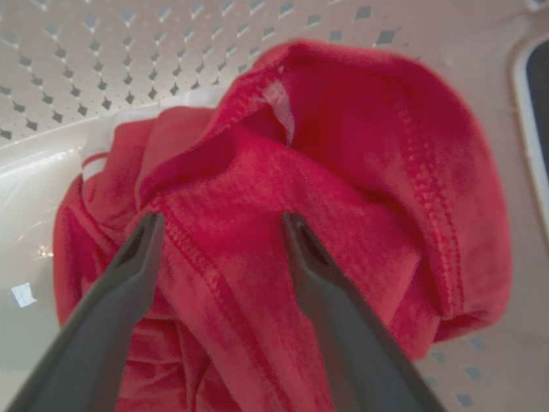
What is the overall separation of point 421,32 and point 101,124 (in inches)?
5.75

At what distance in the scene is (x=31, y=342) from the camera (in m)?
0.159

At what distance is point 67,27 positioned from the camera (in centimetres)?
8.7

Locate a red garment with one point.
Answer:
(339, 137)

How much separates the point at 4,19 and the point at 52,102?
0.051 metres

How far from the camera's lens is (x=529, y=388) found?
0.447 ft

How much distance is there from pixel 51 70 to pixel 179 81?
0.057m

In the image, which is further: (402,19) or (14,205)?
(14,205)

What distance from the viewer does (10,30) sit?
0.254ft

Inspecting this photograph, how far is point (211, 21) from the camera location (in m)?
0.112

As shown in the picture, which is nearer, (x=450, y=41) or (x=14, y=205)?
(x=450, y=41)

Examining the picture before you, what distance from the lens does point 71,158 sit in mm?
162

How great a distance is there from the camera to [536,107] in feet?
0.366

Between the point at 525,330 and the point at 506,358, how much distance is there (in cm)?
1.6

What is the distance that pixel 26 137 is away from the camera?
135 millimetres

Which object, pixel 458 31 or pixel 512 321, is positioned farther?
pixel 512 321

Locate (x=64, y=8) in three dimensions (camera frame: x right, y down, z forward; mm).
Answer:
(-58, -56, 80)

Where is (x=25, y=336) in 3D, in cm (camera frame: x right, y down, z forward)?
(-13.5, 7.2, 15.7)
